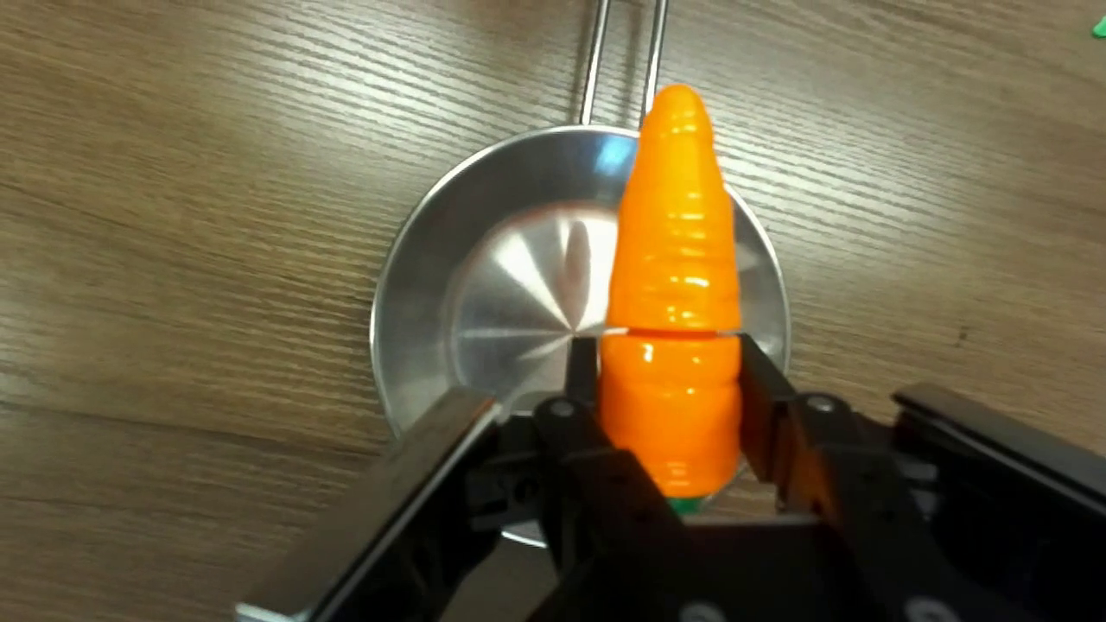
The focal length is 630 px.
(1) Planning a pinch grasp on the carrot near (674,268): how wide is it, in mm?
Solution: The width across the carrot near (674,268) works out to 30 mm.
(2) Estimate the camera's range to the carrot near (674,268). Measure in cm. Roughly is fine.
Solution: The distance between the lens and the carrot near (674,268) is 14 cm.
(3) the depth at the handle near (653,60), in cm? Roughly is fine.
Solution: Along the camera's viewing axis, the handle near (653,60) is 24 cm out.
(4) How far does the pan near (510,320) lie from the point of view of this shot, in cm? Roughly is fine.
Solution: The pan near (510,320) appears at a camera distance of 23 cm.
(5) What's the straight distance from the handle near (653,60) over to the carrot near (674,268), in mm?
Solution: Straight-line distance, the handle near (653,60) to the carrot near (674,268): 126 mm.
